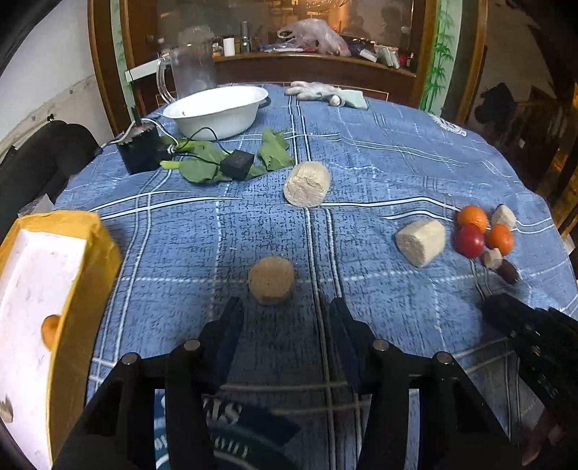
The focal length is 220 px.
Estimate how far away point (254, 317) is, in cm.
13.2
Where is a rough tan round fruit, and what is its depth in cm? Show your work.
Position in the image: (271, 278)
Endpoints: (271, 256), (271, 304)
Size in pixels = 304 - 256 = 48 px
Physical size ≈ 3.0 cm
Distance = focal length * physical size / size in pixels = 220 * 3.0 / 48 = 13.8 cm
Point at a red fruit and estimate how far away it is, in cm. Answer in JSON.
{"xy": [468, 242], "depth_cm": 15.0}
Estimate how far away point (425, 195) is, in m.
0.195
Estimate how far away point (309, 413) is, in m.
0.097
